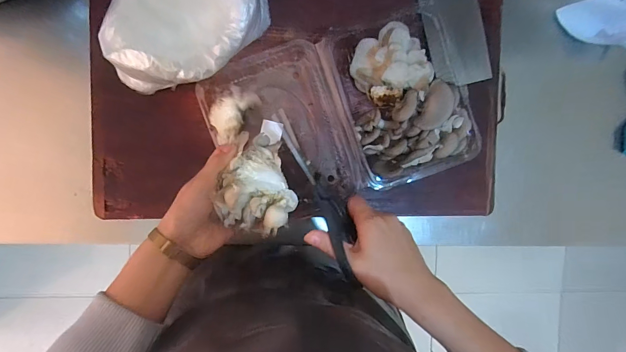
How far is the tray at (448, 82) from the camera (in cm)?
47.1
